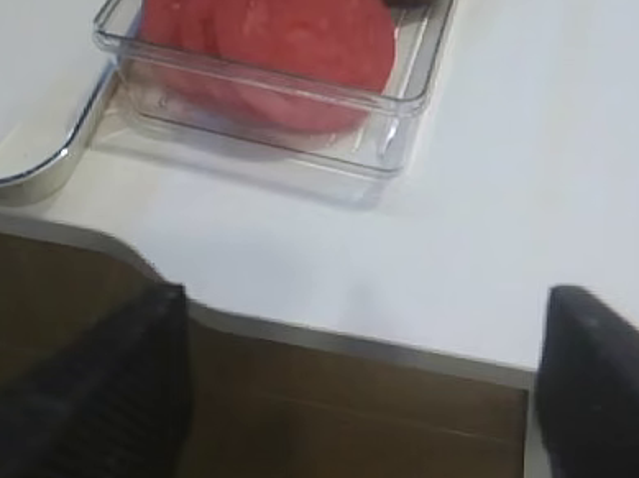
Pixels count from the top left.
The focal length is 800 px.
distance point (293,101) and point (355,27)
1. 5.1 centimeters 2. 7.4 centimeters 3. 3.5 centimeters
1.
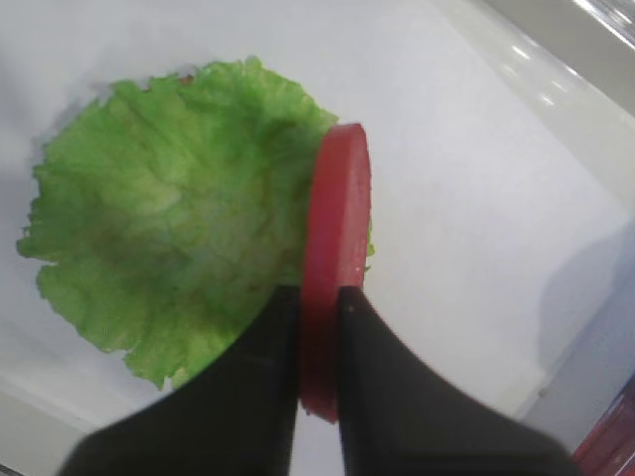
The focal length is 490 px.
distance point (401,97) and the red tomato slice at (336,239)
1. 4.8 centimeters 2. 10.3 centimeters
2.
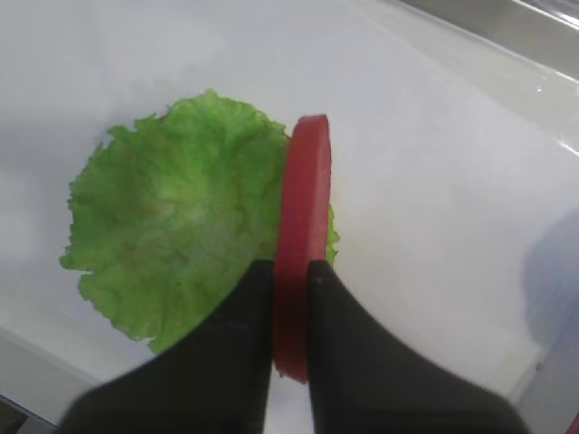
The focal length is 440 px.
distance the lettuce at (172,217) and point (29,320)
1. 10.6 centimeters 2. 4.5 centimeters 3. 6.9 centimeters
1.
